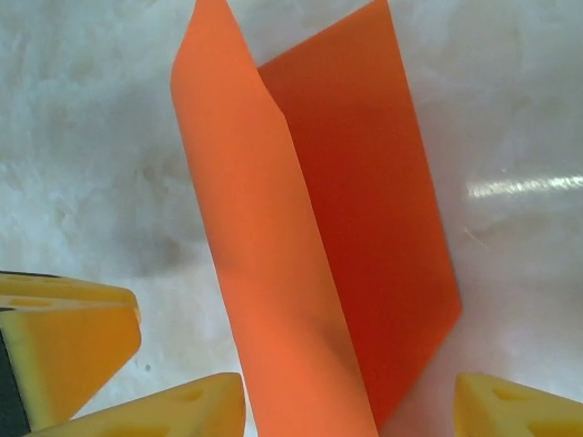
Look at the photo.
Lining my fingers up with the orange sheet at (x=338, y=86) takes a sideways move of 0.003 m left.
